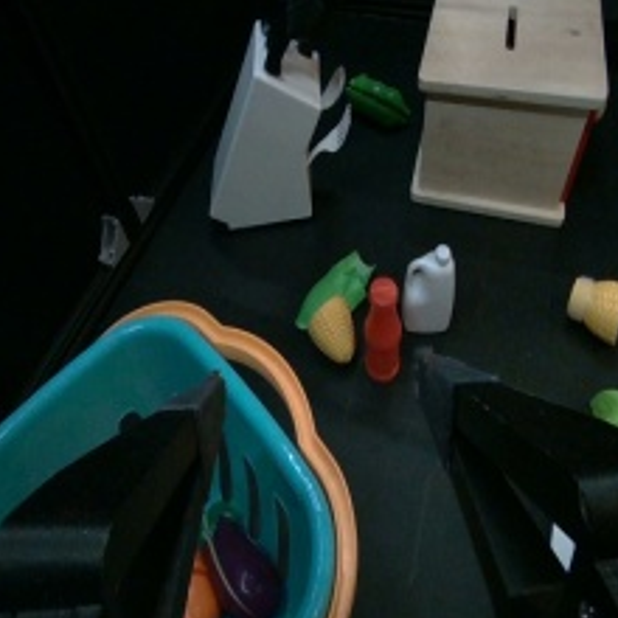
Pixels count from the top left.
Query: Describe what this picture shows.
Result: A black gripper is over a dark surface with a basket, some toy food, a toy bottle and jug, a white block holding utensils, and a slotted wooden box.
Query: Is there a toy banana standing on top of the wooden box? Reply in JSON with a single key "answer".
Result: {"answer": "no"}
Query: Checking: how far is the point at (422, 456) from the teal basket at (68, 442)? Measure in inches. Answer in JSON.
Result: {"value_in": 8.4}
Query: The teal basket at (68, 442) — depth? Measure in inches. Answer in JSON.
Result: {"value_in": 8.9}
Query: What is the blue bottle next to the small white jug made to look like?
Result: The bottle is red, not blue; it looks like a sauce or drink bottle.
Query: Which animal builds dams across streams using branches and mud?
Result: The beaver.
